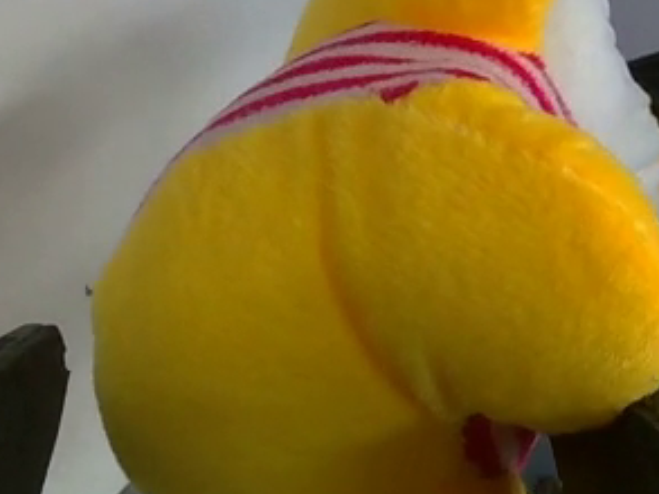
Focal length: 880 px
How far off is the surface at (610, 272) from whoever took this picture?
9.8 centimeters
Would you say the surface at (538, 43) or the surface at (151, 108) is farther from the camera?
the surface at (151, 108)
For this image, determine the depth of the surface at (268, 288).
10.9 centimeters
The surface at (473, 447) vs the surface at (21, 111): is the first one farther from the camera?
no
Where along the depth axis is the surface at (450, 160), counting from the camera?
10.2 centimeters
